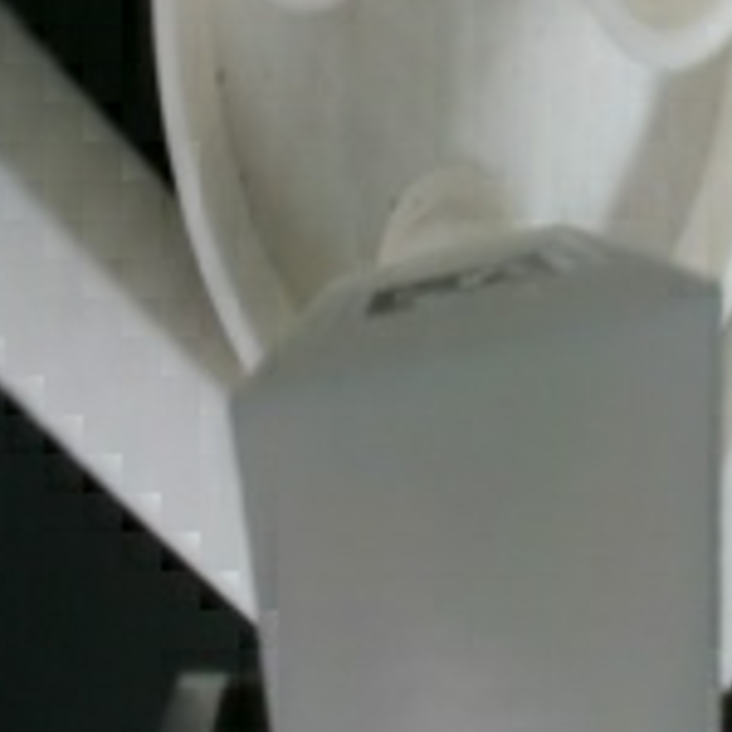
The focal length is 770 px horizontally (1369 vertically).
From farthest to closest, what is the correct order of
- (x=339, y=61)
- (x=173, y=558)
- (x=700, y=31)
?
(x=173, y=558) → (x=339, y=61) → (x=700, y=31)

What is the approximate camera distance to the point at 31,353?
134mm

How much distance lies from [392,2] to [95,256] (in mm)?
57

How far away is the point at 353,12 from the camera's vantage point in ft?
0.46

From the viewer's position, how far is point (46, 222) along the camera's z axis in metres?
0.13

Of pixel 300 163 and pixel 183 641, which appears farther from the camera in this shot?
pixel 183 641

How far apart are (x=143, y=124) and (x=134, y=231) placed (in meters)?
0.02

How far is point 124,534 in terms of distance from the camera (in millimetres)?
177

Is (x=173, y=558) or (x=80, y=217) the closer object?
(x=80, y=217)

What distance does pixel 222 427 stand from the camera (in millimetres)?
137

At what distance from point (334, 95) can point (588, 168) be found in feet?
0.16

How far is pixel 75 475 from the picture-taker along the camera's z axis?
174 mm

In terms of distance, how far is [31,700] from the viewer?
0.19m

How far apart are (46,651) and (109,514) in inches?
1.03

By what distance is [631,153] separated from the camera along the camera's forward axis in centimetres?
14.2

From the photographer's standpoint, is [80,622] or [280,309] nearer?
[280,309]

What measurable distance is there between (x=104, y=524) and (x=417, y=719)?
4.69 inches

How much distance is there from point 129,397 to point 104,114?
0.121ft

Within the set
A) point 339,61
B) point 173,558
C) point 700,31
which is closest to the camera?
point 700,31

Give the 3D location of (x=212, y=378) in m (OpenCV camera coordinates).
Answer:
(-0.026, 0.001, 0.136)

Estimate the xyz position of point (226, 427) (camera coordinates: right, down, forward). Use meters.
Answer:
(-0.024, 0.006, 0.137)

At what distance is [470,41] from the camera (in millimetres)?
140

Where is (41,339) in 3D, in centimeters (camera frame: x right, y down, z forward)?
(-5.3, -0.3, 13.4)
